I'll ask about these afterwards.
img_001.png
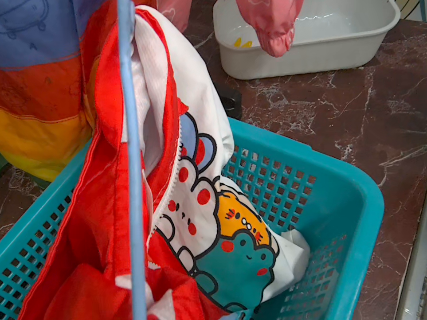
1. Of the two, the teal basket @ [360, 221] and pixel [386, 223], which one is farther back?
pixel [386, 223]
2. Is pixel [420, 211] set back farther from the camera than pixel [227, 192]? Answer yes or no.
Yes
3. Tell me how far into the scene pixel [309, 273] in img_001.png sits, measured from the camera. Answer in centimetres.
29.5
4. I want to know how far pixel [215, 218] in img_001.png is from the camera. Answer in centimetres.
25.4
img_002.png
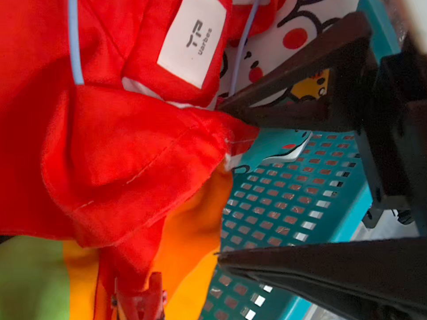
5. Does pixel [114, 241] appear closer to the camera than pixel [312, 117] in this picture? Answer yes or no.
Yes
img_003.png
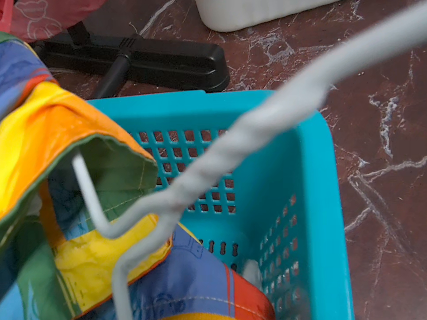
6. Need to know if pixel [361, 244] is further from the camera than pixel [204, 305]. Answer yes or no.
Yes
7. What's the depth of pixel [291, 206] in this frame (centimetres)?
16.8
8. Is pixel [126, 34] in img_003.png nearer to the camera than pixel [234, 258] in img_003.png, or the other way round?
pixel [234, 258] in img_003.png
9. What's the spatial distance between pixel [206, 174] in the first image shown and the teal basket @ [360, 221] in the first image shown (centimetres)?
12.1
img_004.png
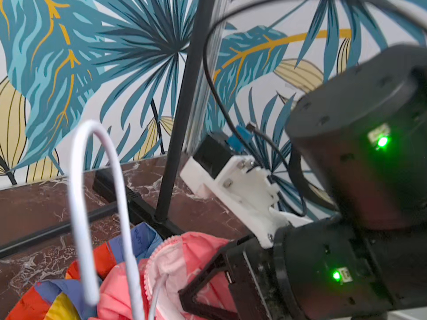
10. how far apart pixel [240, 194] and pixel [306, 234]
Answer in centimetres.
5.4
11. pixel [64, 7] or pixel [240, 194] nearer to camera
pixel [240, 194]
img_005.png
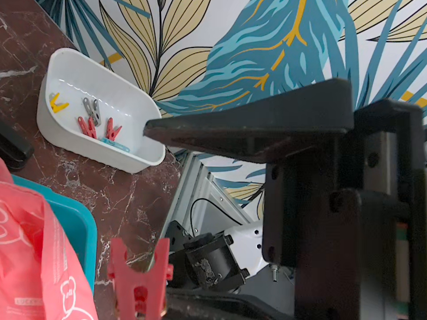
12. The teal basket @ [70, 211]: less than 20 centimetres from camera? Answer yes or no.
No
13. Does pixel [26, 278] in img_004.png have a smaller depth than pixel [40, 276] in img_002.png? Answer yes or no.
No
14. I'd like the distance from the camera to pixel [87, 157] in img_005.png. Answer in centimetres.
48.2
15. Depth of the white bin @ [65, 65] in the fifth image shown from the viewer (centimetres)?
47.9
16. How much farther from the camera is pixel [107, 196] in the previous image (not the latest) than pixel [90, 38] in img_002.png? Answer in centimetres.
46.0
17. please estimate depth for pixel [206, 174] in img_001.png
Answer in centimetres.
23.7
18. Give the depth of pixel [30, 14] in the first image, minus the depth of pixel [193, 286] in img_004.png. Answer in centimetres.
-4.9
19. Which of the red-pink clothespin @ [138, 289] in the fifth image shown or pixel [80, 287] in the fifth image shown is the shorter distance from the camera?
red-pink clothespin @ [138, 289] in the fifth image shown
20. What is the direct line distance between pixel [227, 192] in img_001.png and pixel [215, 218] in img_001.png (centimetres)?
2.3
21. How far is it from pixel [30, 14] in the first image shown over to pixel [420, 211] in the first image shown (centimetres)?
42.6
